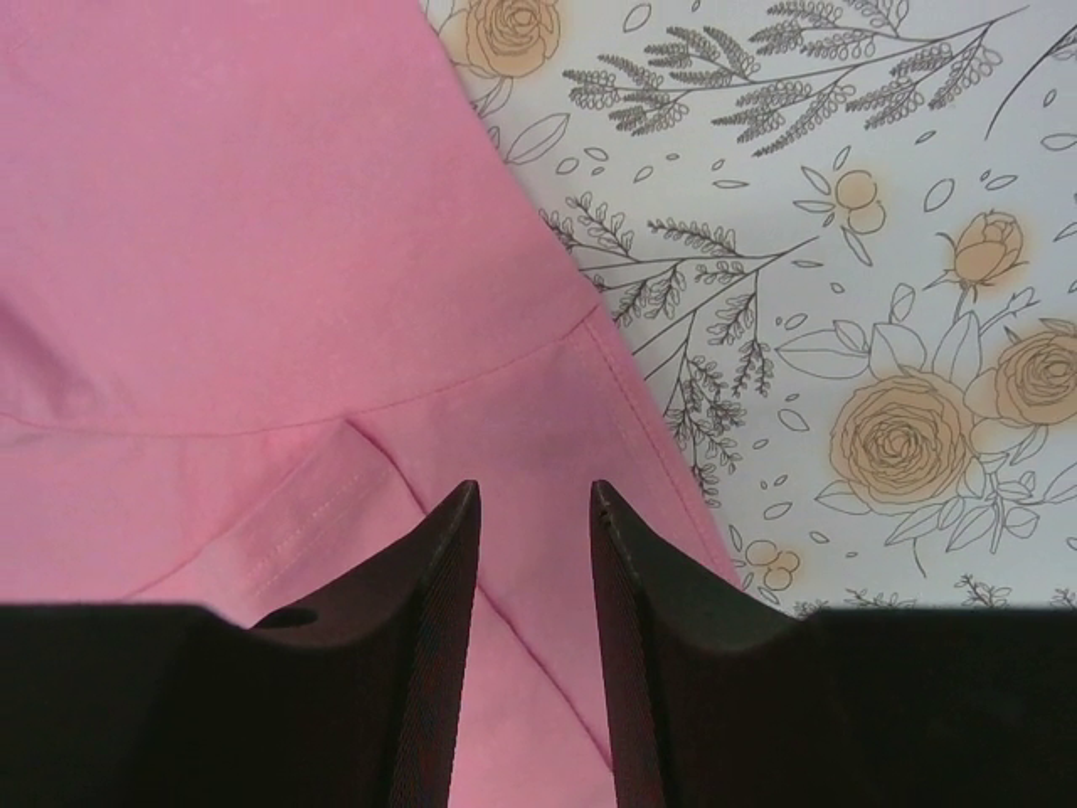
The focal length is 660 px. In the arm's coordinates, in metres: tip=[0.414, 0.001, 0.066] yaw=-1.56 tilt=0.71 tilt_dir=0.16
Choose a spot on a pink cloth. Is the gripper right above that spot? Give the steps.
Pink cloth: at (275, 332)
Spot straight below the gripper: (559, 445)
Error right in the image ≈ -0.090 m
Error up in the image ≈ 0.034 m
Image right, in the arm's axes = (cos(yaw), sin(yaw)) = (cos(-1.56), sin(-1.56)) = (0.011, -1.000)
Image up, in the arm's axes = (-sin(yaw), cos(yaw)) = (1.000, 0.011)
Move = error right × image right + error up × image up = -0.090 × (0.011, -1.000) + 0.034 × (1.000, 0.011) = (0.033, 0.090) m
New position = tip + move = (0.414, 0.001) + (0.033, 0.090) = (0.447, 0.091) m
Length of the move = √(0.033² + 0.090²) = 0.096 m
Lined up (within 0.02 m)? 0.096 ≥ 0.02, so no
